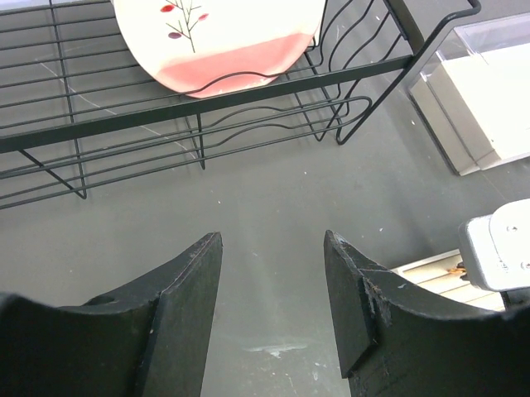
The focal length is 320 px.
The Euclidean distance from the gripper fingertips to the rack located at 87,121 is 14 cm.
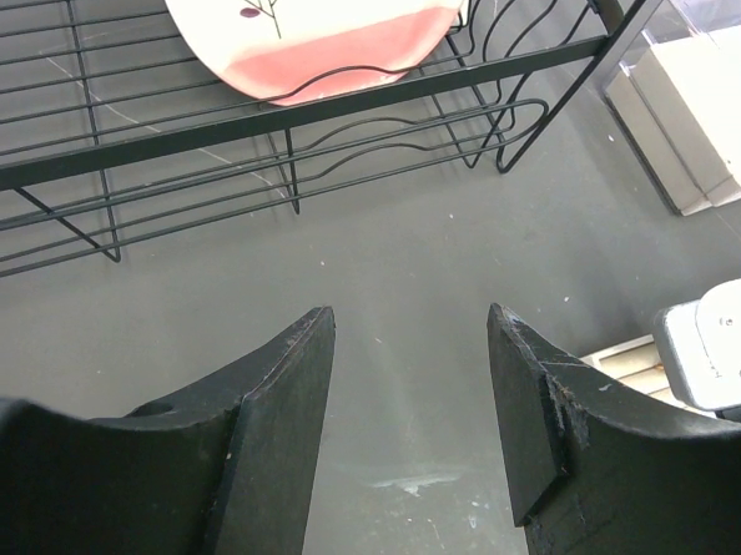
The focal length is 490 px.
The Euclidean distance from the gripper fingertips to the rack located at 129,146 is 14 cm.
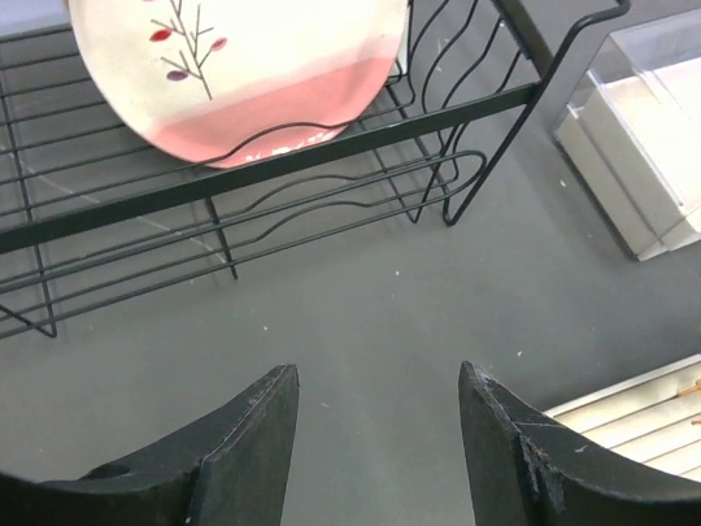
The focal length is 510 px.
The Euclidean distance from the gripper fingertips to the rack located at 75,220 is 15 cm.
